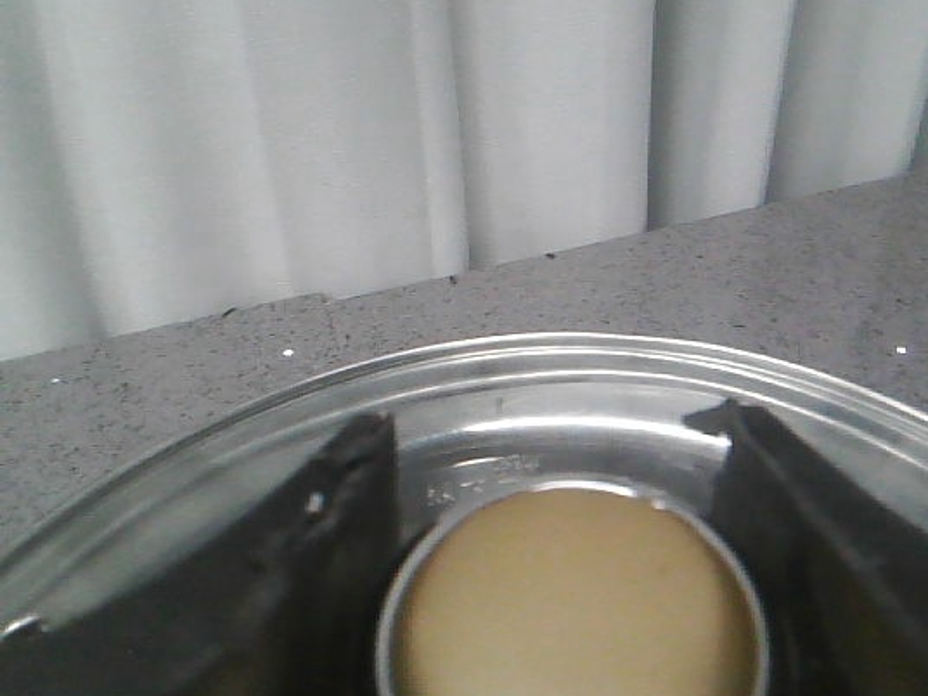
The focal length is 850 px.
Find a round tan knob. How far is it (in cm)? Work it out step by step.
Location: (572, 613)
Opposite edges: (386, 596), (755, 596)
Size in the image = 755 - 386 = 369 px
True size: about 3.8 cm
Depth = focal length * true size / size in the image = 850 * 3.8 / 369 = 8.8 cm
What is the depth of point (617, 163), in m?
0.528
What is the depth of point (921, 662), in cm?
6.4
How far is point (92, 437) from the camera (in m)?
0.385
